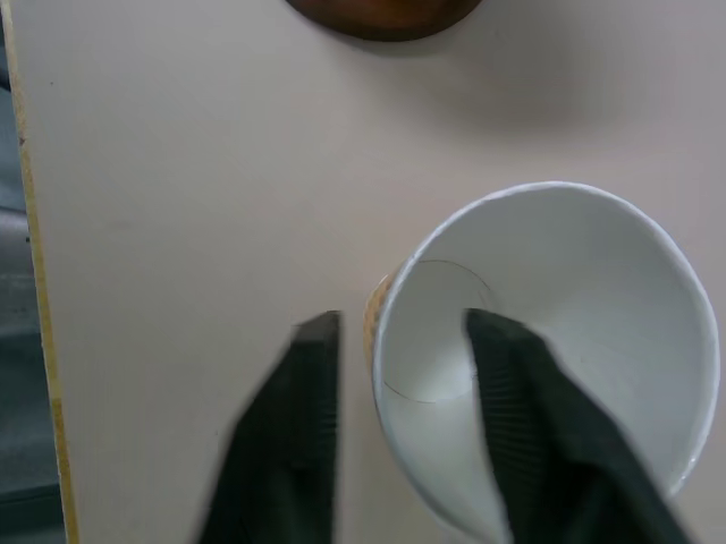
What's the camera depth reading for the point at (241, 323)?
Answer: Approx. 16.7 cm
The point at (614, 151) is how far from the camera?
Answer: Approx. 19.0 cm
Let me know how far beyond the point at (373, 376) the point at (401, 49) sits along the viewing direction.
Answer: Approx. 8.3 cm
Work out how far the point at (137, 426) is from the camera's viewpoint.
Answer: Approx. 16.2 cm
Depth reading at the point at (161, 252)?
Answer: Approx. 16.4 cm
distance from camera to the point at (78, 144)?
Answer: Approx. 16.0 cm
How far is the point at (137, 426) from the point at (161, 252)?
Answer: Approx. 6.4 cm
